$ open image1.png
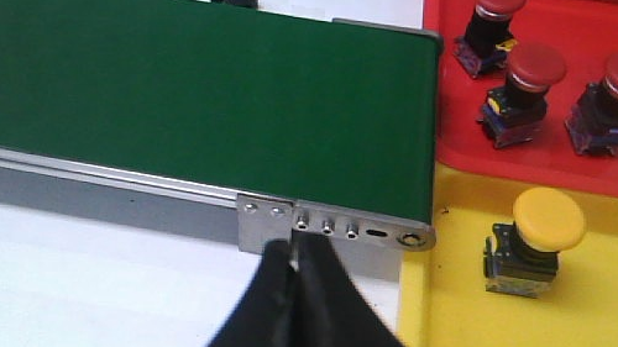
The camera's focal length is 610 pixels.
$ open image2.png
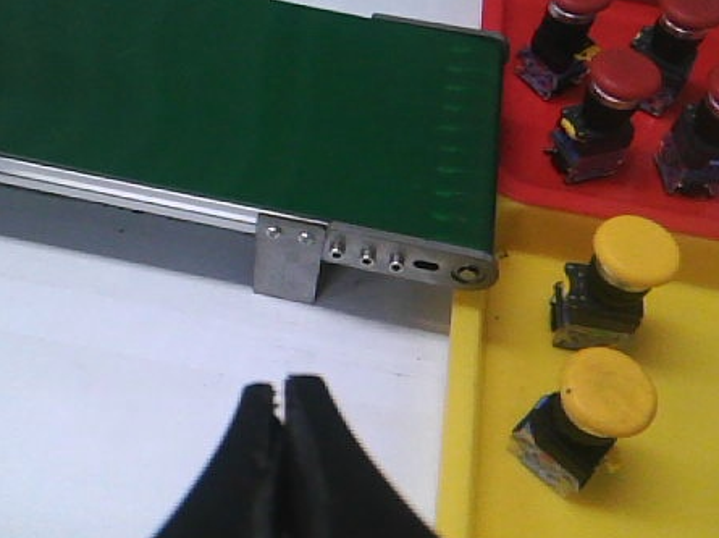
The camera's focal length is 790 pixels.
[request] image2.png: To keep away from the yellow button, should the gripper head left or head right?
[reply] left
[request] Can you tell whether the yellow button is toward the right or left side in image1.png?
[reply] right
